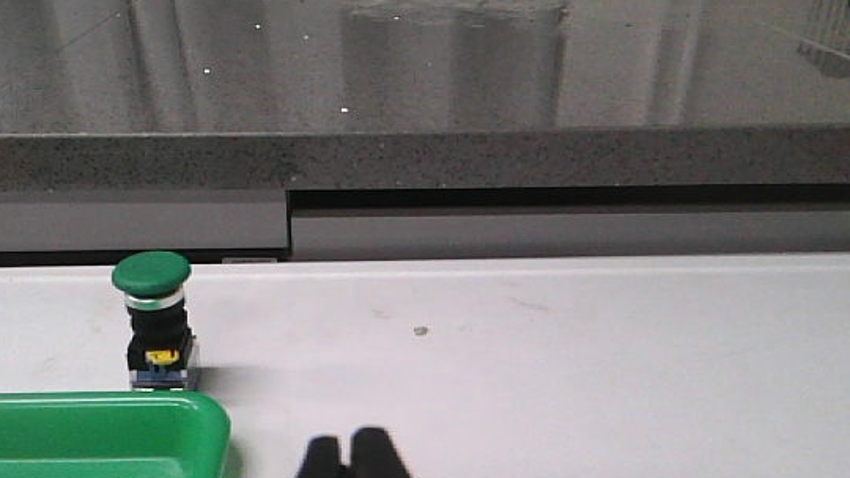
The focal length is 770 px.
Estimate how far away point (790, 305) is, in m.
0.50
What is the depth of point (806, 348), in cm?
45.8
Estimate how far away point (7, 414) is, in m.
0.37
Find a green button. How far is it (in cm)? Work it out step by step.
Position in the image: (155, 272)
Edge pixels: (112, 278), (190, 270)
Size in pixels = sqrt((190 - 112)^2 + (278 - 270)^2) = 78 px
Actual size: about 3.8 cm
Distance = focal length * actual size / size in pixels = 770 * 3.8 / 78 = 37.5 cm
